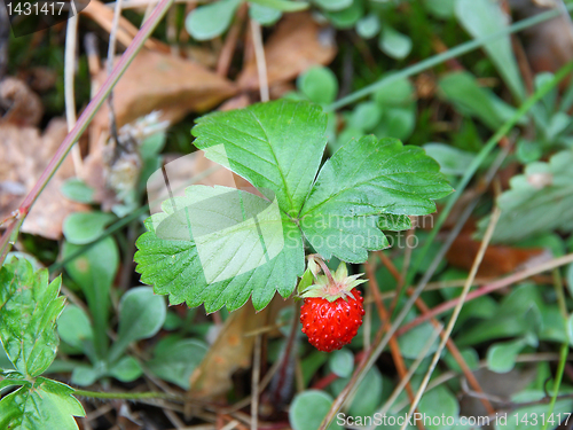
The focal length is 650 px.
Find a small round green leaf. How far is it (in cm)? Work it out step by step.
Pixel: (138, 318)
Edges: (111, 361), (152, 289)
Size in the image = sqrt((152 - 111)**2 + (361 - 289)**2) = 83 px
Physical size ~ 2.0 cm
Depth = focal length * physical size / size in the image = 650 * 2.0 / 83 = 15.7 cm
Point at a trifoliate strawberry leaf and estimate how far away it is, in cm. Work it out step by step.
Pixel: (289, 206)
Edges: (135, 259), (424, 154)
Size in the image = sqrt((424 - 135)**2 + (259 - 154)**2) = 307 px
Physical size ~ 5.6 cm
Depth = focal length * physical size / size in the image = 650 * 5.6 / 307 = 11.9 cm
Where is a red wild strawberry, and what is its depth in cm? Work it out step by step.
Pixel: (332, 310)
Edges: (321, 350), (344, 264)
Size in the image = sqrt((344 - 321)**2 + (350 - 264)**2) = 89 px
Physical size ~ 1.6 cm
Depth = focal length * physical size / size in the image = 650 * 1.6 / 89 = 11.7 cm
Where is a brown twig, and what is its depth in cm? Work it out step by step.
Pixel: (442, 335)
Edges: (382, 252), (494, 411)
Size in the image = sqrt((494 - 382)**2 + (411 - 252)**2) = 194 px
Physical size ~ 4.9 cm
Depth = focal length * physical size / size in the image = 650 * 4.9 / 194 = 16.4 cm
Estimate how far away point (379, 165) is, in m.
0.12
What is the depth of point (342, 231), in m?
0.12
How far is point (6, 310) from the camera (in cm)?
12.3
